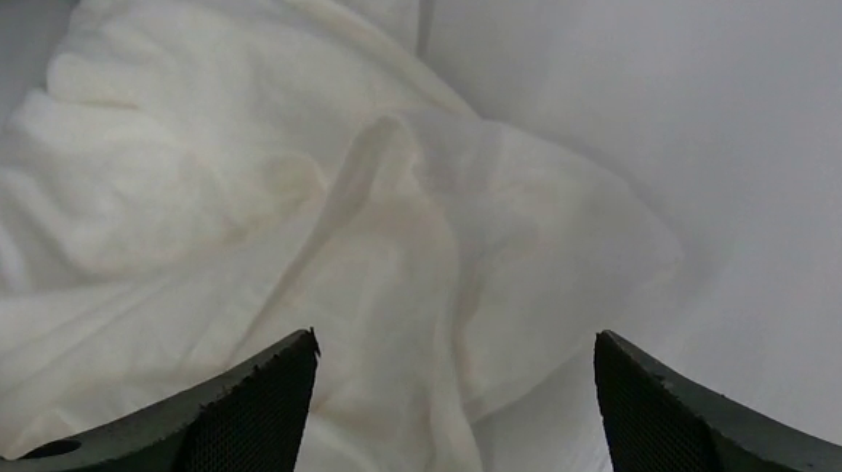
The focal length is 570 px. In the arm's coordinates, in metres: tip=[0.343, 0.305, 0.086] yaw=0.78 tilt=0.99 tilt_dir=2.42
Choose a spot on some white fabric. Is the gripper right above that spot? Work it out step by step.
White fabric: pixel (237, 167)
Spot straight below the gripper: (462, 341)
Offset right in the picture ~ -0.078 m
Offset up in the picture ~ 0.059 m
Picture right, in the arm's axes = (cos(yaw), sin(yaw)) = (cos(0.78), sin(0.78)) = (0.711, 0.703)
Picture up, in the arm's axes = (-sin(yaw), cos(yaw)) = (-0.703, 0.711)
Move = offset right * picture right + offset up * picture up = -0.078 * (0.711, 0.703) + 0.059 * (-0.703, 0.711) = (-0.097, -0.013) m
Goal = tip + move = (0.343, 0.305) + (-0.097, -0.013) = (0.246, 0.292) m
Length of the move = sqrt((-0.097)**2 + (-0.013)**2) = 0.098 m
Lined up (within 0.02 m)? 0.098 >= 0.02, so no
